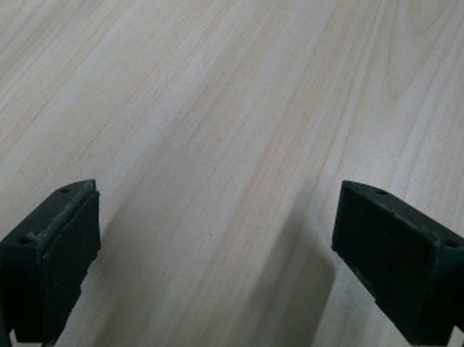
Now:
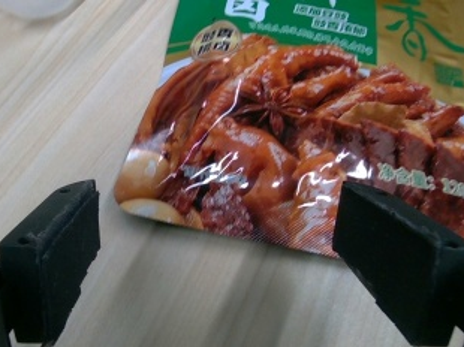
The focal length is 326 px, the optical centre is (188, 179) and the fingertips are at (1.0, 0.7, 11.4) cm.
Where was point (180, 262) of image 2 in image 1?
[192, 262]
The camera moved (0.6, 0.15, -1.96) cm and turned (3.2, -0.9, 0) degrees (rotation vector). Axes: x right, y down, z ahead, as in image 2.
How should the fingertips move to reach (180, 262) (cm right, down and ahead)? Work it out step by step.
Match in image 1: (192, 262)
Lens distortion: small
Corrected for the turn = (192, 262) rotated by (-3.2, 0.9, 0) degrees = (197, 282)
Parallax in y = 282 - 262 = 20 px
Pixels from centre = 282 - 179 = 103 px
Depth = (focal length · move down - pixels from centre · move ahead) / parallax = (326 · 0.15 - 103 · (-1.96)) / 20 = (48.9 - (-201.88)) / 20 = 250.78 / 20 = 12.5 cm
Right of the camera = (x - centre x) · depth / focal length = (180 - 188) · 12.5 / 326 = -0.3 cm
Down from the camera = (y - centre y) · depth / focal length = (262 - 179) · 12.5 / 326 = 3.2 cm
Offset = (right, down, depth) - fingertips = (-0.3, 3.2, 12.5) - (1.0, 0.7, 11.4) = (-1.3, 2.5, 1.1) cm
Would closing now pinch that exact spot? no
